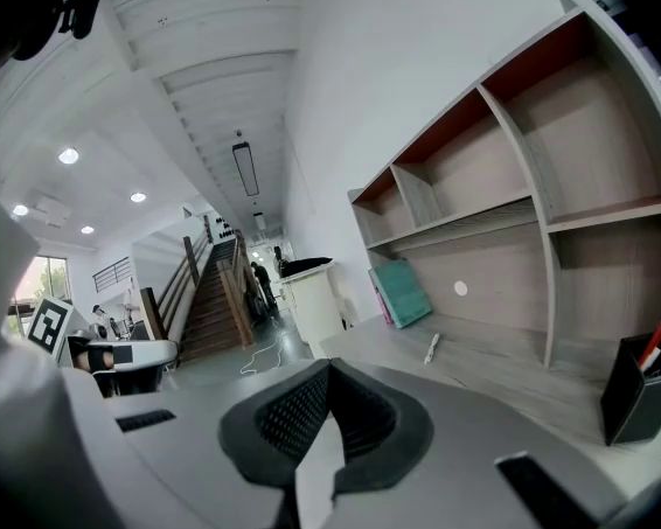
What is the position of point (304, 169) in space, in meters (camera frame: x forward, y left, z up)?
(1.672, 0.266, 0.961)

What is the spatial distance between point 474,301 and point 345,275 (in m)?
1.09

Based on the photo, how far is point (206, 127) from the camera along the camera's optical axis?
144.0 cm

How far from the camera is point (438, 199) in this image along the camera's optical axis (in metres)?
0.49

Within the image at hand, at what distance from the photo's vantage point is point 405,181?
1.540ft

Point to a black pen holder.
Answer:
[644, 391]

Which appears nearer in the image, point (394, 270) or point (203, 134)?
point (394, 270)

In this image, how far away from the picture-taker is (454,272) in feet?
1.67

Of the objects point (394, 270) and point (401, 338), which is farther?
point (394, 270)

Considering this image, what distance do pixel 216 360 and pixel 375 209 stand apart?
263.1 cm

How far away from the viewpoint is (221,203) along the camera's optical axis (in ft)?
9.53

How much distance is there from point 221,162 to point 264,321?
2.94m

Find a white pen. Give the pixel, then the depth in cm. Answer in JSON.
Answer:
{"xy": [431, 349], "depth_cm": 42.1}

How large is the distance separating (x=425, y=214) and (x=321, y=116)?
3.367ft

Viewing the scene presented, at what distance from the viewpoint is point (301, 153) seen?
1581 mm

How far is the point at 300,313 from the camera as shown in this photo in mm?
1156

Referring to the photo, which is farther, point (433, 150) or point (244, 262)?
point (244, 262)

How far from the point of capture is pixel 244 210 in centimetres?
383.9

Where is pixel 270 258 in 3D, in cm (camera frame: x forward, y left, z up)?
(443.4, 155.5, 15.9)
